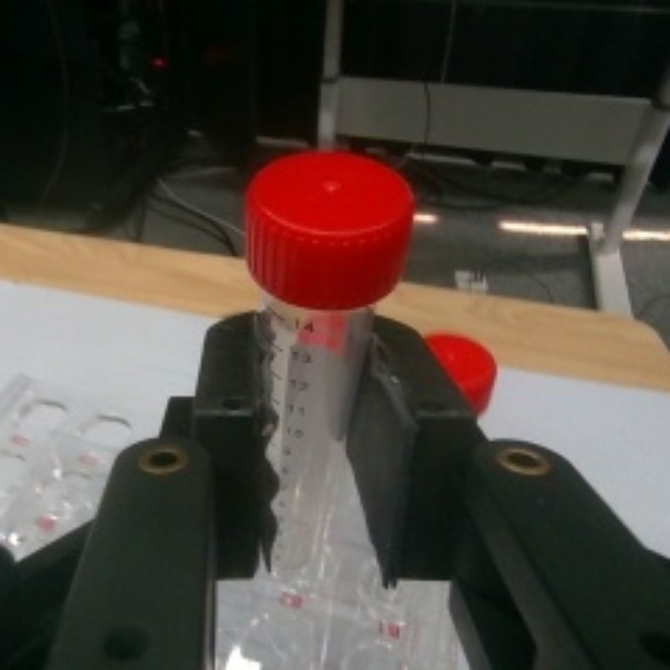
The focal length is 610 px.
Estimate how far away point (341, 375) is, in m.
0.075
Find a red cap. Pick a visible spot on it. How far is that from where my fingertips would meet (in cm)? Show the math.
Where the fingertips would meet: at (295, 369), depth ~ 11.2 cm
Red cap: at (328, 202), depth ~ 6.4 cm
Ahead = object depth - fingertip depth = 6.4 - 11.2 = -4.8 cm
Right of the fingertips ~ 0.0 cm
Down from the fingertips ~ -2.0 cm
Total distance = sqrt(ahead**2 + right**2 + down**2) = sqrt((-4.8)**2 + 0.0**2 + (-2.0)**2) = 5.2 cm
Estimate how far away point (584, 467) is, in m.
0.269
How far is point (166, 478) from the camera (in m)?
0.065
